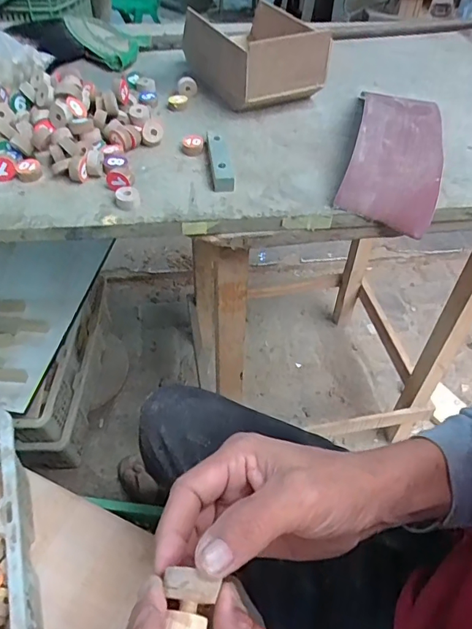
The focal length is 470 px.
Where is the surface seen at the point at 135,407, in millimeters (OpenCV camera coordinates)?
(-254, 235, 1185)

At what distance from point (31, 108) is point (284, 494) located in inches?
20.61

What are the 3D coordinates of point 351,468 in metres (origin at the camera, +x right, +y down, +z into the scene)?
(0.066, 0.087, 0.265)

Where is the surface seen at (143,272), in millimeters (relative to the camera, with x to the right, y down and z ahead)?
(-294, -133, 1478)

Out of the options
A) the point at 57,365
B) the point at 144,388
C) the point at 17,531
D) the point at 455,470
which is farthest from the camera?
the point at 144,388

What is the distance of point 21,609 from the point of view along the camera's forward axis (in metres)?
0.490

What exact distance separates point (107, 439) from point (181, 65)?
827 millimetres

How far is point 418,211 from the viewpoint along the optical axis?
485mm

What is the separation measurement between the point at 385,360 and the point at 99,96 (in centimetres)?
101.6

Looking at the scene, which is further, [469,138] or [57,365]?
[57,365]

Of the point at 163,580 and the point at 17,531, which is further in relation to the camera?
the point at 17,531

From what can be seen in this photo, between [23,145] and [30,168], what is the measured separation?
3.1 cm

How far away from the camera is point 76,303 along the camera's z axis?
95.4 cm

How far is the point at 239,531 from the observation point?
8.50 inches

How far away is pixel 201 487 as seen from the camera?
249 mm

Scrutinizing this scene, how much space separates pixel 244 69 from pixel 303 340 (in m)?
0.904

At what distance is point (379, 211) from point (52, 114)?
368 millimetres

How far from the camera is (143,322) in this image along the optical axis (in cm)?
136.8

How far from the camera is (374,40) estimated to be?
0.809 m

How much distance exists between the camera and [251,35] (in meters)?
0.710

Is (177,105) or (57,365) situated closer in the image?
(177,105)

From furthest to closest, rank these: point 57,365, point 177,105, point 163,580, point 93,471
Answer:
point 93,471 → point 57,365 → point 177,105 → point 163,580

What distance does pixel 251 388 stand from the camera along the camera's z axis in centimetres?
122.3
